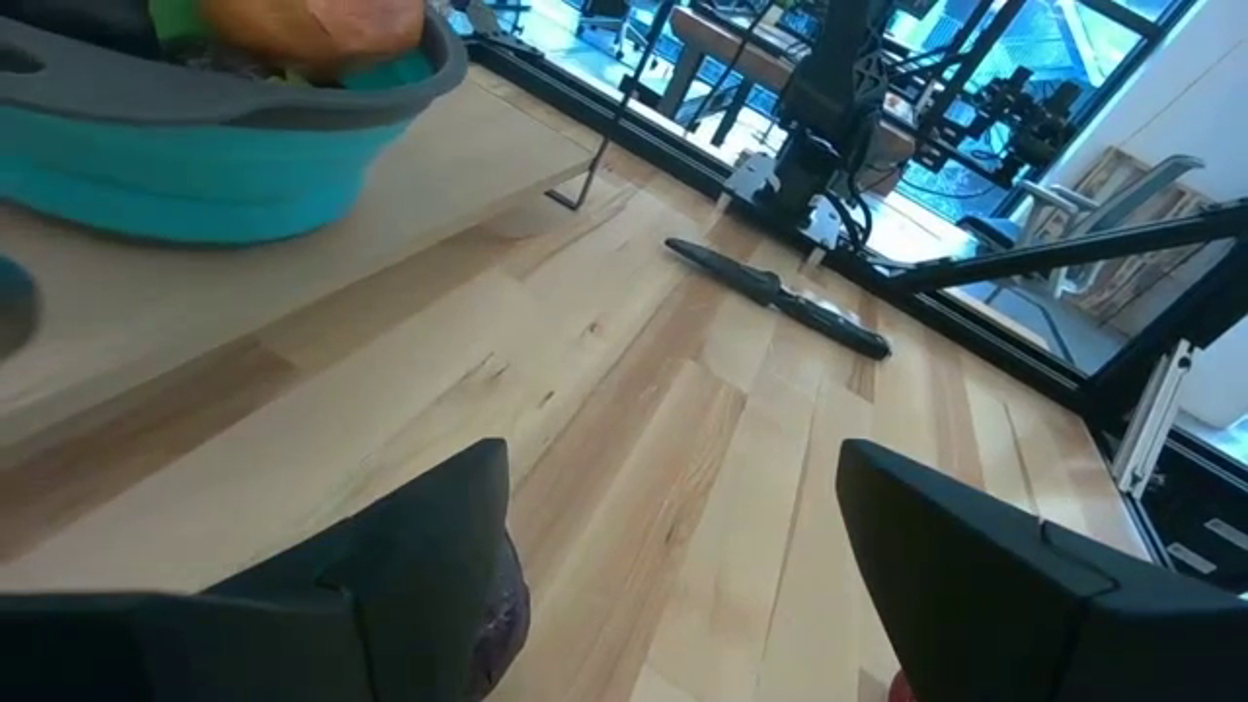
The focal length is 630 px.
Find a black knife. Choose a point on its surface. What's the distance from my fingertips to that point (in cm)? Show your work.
Where the fingertips would meet: at (686, 468), depth: about 11.0 cm
Black knife: at (751, 281), depth: about 50.5 cm
Ahead = object depth - fingertip depth = 50.5 - 11.0 = 39.5 cm
Right of the fingertips: about 8.9 cm
Down from the fingertips: about -8.0 cm
Straight-line distance = sqrt(ahead^2 + right^2 + down^2) = sqrt(39.5^2 + 8.9^2 + (-8.0)^2) = 41.3 cm
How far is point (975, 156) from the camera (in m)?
1.877
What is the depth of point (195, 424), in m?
0.228
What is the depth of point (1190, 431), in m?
0.625
